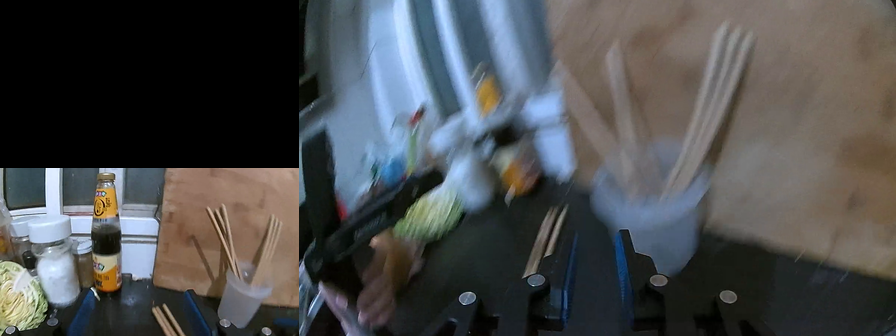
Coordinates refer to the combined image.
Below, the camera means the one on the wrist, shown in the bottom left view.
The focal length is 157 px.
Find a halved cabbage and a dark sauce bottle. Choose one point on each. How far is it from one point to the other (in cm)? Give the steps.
Halved cabbage: at (10, 299), depth ≈ 19.1 cm
Dark sauce bottle: at (106, 237), depth ≈ 27.4 cm
Difference across the image ≈ 18.9 cm
Depth difference = 27.4 - 19.1 = 8.3 cm
Total distance = √(difference across the image² + depth difference²) = √(18.9² + 8.3²) = 20.6 cm
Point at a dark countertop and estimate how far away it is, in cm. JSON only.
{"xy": [128, 334], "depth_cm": 23.3}
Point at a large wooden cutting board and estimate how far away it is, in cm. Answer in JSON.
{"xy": [248, 202], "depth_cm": 25.3}
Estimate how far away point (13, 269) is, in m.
0.217
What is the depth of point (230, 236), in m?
0.260
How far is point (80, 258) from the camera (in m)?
0.301
